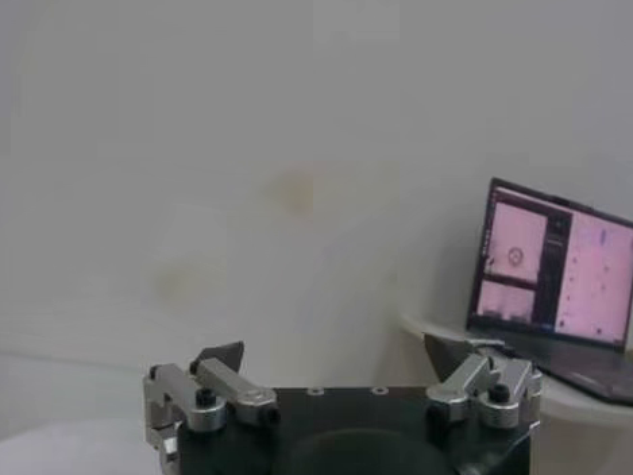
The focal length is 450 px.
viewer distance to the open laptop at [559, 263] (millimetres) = 779
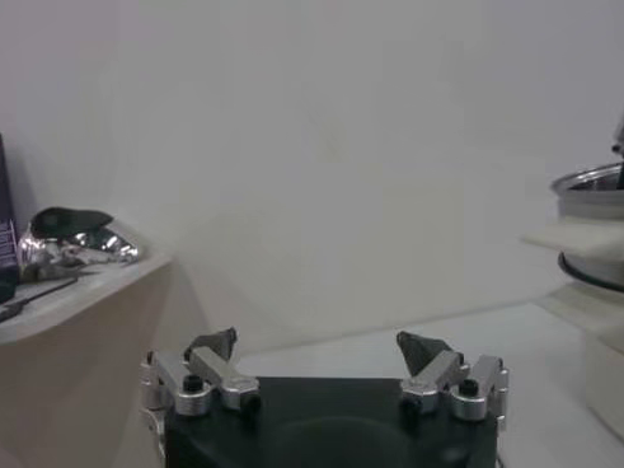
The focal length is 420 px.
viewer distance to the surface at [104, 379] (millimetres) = 770
